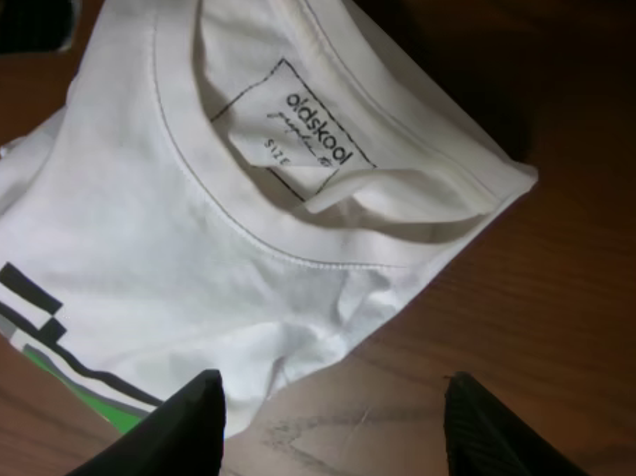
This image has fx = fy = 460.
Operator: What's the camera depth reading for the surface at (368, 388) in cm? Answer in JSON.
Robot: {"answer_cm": 23.1}
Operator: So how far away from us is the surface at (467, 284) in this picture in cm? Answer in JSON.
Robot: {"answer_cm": 21.9}
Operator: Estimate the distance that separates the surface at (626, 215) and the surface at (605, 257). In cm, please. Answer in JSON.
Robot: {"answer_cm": 2.2}
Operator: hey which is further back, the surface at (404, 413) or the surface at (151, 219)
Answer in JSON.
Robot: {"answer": "surface at (404, 413)"}
